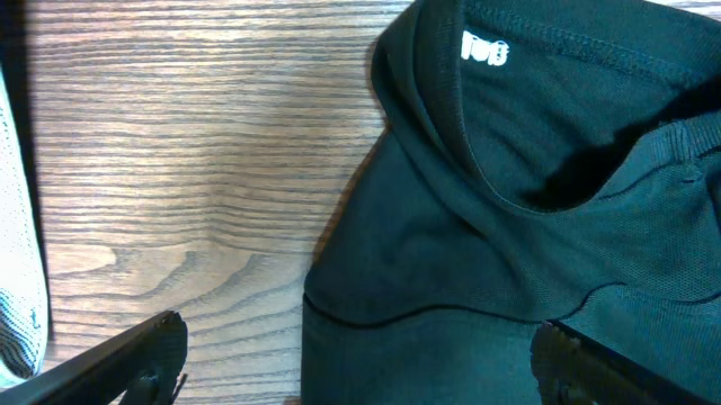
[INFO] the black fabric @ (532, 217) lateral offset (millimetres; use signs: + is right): 66
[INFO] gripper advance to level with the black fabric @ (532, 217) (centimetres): 5.3
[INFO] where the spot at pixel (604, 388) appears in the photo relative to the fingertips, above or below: below
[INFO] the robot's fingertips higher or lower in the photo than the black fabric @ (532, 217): lower
